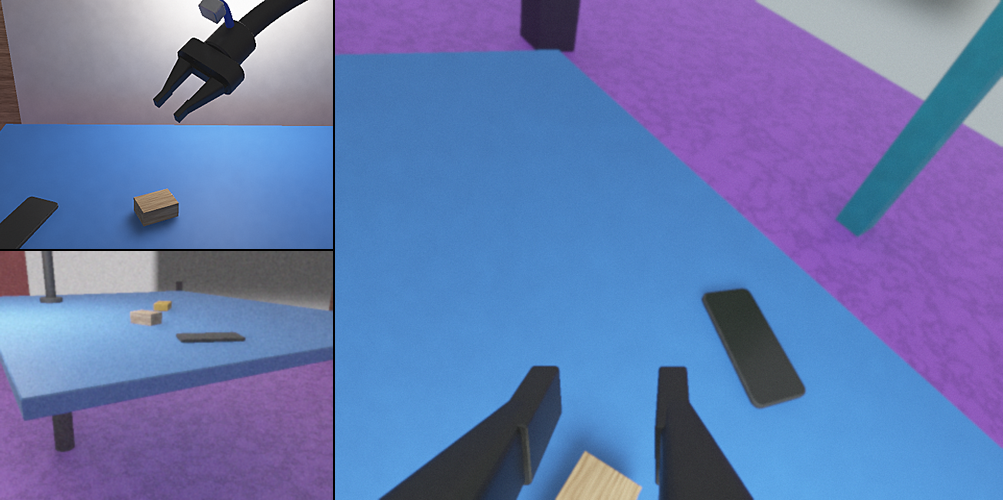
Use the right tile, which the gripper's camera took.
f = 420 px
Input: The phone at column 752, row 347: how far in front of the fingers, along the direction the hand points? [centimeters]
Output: Estimated 28.2 cm.
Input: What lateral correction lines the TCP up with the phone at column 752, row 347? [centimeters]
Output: Looks like 11.0 cm to the right.
